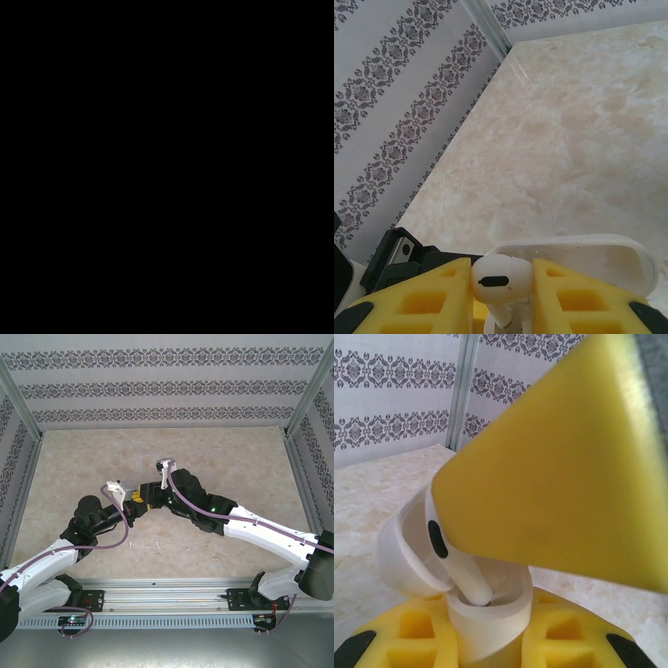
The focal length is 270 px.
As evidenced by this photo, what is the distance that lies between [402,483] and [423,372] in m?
0.308

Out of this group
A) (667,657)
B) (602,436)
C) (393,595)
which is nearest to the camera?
(602,436)

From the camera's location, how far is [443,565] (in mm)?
61

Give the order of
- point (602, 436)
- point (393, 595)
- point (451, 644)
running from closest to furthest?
point (602, 436)
point (451, 644)
point (393, 595)

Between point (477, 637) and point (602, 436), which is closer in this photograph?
point (602, 436)

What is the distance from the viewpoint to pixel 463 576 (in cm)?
6.0

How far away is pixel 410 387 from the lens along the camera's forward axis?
0.685m

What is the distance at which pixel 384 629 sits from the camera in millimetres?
61

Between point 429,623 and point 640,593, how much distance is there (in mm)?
509

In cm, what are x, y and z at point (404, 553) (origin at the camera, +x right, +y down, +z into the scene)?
(-1.9, 1.1, 5.4)

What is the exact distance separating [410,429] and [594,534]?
0.782 meters

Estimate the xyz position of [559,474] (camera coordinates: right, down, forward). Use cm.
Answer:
(0.8, -0.4, 3.7)

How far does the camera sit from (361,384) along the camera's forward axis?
574 millimetres

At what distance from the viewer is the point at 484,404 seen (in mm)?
821

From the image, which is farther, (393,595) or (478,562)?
(393,595)

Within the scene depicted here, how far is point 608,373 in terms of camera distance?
1.26 inches

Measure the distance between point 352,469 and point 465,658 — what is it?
64.0 centimetres

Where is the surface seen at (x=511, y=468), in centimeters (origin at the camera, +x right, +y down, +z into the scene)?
(0.1, -0.5, 4.1)

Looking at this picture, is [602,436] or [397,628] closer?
[602,436]

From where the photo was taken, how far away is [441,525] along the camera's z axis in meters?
0.053

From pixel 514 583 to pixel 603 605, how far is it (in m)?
0.428

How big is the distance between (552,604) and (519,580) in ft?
0.046

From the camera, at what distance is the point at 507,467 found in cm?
4.1
